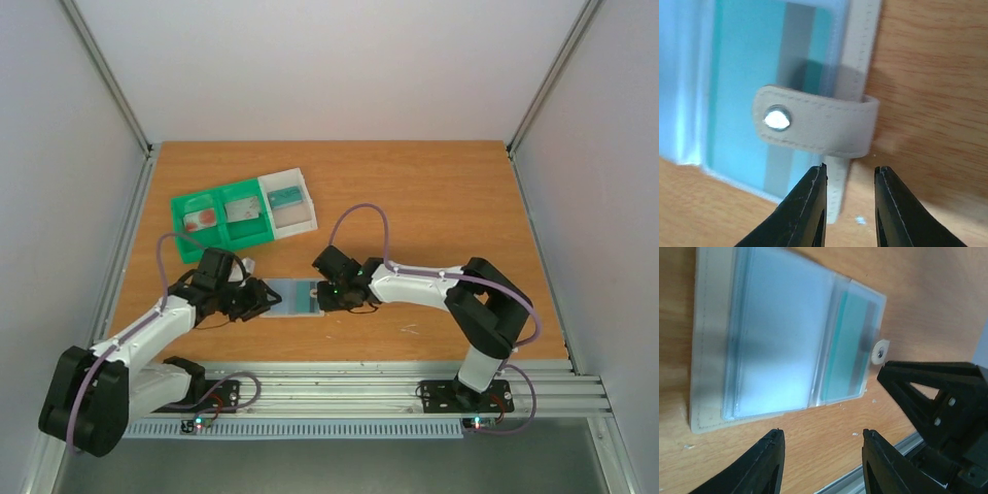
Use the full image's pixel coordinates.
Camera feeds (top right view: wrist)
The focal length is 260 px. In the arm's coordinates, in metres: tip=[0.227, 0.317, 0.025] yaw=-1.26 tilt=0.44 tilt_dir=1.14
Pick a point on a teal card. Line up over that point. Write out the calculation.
Teal card: pixel (740, 72)
Spot straight below the gripper: (862, 163)
Gap right in the image ≈ -0.052 m
Gap up in the image ≈ 0.038 m
Image right, in the arm's axes = (cos(yaw), sin(yaw)) = (cos(-1.26), sin(-1.26)) = (0.306, -0.952)
Image up, in the arm's axes = (-sin(yaw), cos(yaw)) = (0.952, 0.306)
Move = gap right · image right + gap up · image up = -0.052 · (0.306, -0.952) + 0.038 · (0.952, 0.306) = (0.020, 0.061) m
Goal = tip + move = (0.227, 0.317) + (0.020, 0.061) = (0.247, 0.378) m
Length of the move = √(0.020² + 0.061²) = 0.064 m
Lined up before the move (within 0.02 m)? 0.064 ≥ 0.02, so no
